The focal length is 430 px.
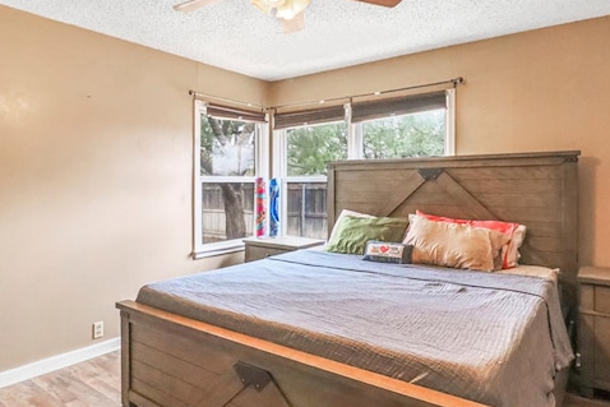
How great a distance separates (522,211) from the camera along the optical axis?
2987 mm

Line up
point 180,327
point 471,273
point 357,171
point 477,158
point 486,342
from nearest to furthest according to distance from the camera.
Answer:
1. point 486,342
2. point 180,327
3. point 471,273
4. point 477,158
5. point 357,171

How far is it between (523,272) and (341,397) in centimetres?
173

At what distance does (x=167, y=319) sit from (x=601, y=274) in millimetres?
2482

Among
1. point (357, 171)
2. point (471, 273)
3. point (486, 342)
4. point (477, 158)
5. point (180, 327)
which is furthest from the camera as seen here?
point (357, 171)

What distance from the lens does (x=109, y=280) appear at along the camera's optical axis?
10.6 ft

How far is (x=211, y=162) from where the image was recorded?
4.13m

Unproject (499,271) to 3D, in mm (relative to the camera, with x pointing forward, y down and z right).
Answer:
(2712, 430, 1229)

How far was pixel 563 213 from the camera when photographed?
284cm

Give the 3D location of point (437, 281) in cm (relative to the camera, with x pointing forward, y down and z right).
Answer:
(237, 43, 73)

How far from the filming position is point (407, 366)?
4.52 feet

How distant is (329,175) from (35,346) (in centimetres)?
260

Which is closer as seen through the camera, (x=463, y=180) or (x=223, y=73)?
(x=463, y=180)

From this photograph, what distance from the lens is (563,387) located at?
7.59ft

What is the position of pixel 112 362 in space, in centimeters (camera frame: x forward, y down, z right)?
(301, 114, -137)

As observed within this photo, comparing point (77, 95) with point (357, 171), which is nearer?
point (77, 95)

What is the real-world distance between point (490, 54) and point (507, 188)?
40.7 inches

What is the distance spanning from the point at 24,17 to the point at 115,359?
236 centimetres

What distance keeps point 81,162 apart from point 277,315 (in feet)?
6.83

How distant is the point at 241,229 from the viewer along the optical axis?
4465 millimetres

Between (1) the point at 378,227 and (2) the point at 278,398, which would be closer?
(2) the point at 278,398

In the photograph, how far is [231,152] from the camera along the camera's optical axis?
436 cm

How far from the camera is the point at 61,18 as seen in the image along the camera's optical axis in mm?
2898
